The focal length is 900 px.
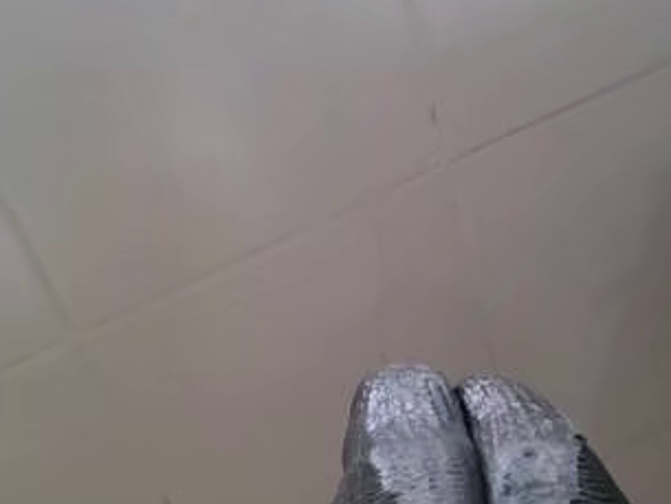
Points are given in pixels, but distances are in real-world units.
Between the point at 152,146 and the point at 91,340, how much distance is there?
0.295 ft

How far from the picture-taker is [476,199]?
0.455 meters

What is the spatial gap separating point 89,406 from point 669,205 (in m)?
0.333

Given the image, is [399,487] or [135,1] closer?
[399,487]

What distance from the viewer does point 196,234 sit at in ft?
1.320

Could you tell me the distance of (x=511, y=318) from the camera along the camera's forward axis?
1.597ft

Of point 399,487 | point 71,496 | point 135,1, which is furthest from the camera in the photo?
point 71,496

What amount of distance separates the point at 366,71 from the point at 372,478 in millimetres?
352

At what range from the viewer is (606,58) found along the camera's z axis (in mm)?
458

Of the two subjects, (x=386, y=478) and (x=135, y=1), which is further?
(x=135, y=1)

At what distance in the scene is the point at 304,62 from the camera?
0.396 m

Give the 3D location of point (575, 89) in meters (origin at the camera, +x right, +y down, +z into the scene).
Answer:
(0.123, -0.083, 0.456)

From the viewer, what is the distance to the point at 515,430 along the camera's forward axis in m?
0.074

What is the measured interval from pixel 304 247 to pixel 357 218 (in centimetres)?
2.9

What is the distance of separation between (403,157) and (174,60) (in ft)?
0.385

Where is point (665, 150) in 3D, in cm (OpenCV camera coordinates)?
(18.4, -5.6, 49.1)

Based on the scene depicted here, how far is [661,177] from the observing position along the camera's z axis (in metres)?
0.496

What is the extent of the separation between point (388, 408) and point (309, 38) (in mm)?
331

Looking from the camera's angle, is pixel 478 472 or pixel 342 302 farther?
pixel 342 302

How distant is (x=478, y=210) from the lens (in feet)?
1.500

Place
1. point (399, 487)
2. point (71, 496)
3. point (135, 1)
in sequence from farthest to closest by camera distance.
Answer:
1. point (71, 496)
2. point (135, 1)
3. point (399, 487)

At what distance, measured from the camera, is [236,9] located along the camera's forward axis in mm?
377

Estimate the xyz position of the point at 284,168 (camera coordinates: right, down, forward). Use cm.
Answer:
(-2.2, -3.7, 40.9)
